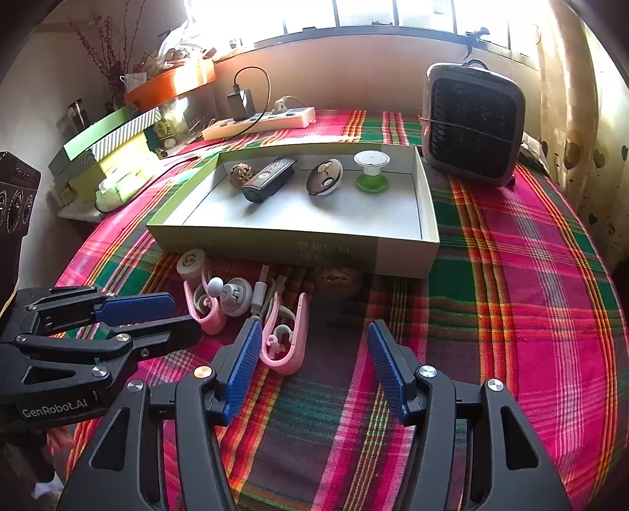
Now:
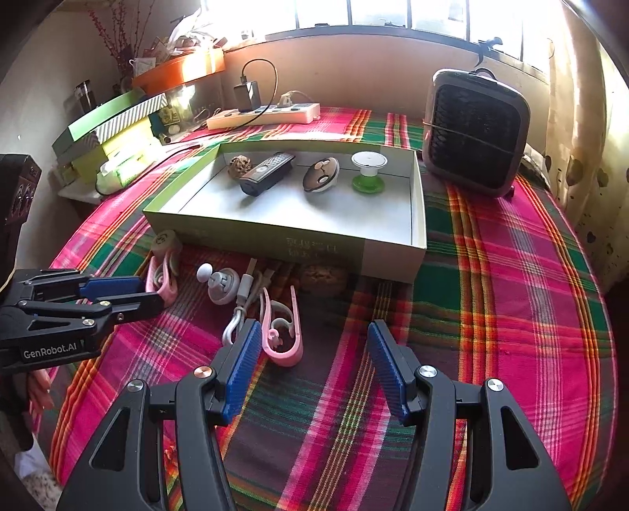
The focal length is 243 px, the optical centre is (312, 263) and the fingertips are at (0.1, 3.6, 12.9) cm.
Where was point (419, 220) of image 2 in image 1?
[427, 215]
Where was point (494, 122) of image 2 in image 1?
[489, 111]
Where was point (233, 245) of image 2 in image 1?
[243, 253]
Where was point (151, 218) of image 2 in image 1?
[156, 232]
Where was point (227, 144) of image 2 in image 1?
[225, 153]
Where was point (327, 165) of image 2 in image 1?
[330, 167]
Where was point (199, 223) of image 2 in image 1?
[205, 234]
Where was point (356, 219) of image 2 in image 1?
[363, 218]
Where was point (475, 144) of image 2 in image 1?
[473, 136]
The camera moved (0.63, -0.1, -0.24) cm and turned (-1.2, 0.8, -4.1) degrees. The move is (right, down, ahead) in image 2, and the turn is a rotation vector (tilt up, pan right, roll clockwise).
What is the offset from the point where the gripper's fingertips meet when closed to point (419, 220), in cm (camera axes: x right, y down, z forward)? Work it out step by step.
Match in image 1: (427, 215)
Lens distortion: small
With the camera's turn undone = (427, 215) rotated by (1.2, -0.8, 4.1) degrees = (427, 218)
Shift in x = 427 − 419 = 8 px, too small to triangulate
Depth ≈ 16.1 cm
Right of the camera ≈ 7.7 cm
Down from the camera ≈ -3.1 cm
From the fingertips = (right, down, depth) − fingertips = (7.7, -3.1, 16.1) − (0.1, 3.6, 12.9) = (7.6, -6.7, 3.2) cm
If I closed now, would that point be between the fingertips? no
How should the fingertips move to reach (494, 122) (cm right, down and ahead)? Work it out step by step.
Match in image 1: (489, 111)
Lens distortion: too large to triangulate
Depth ≈ 15.5 cm
Right of the camera ≈ 17.8 cm
Down from the camera ≈ -13.9 cm
From the fingertips = (right, down, depth) − fingertips = (17.8, -13.9, 15.5) − (0.1, 3.6, 12.9) = (17.7, -17.5, 2.6) cm
If I closed now, would that point be between the fingertips? no
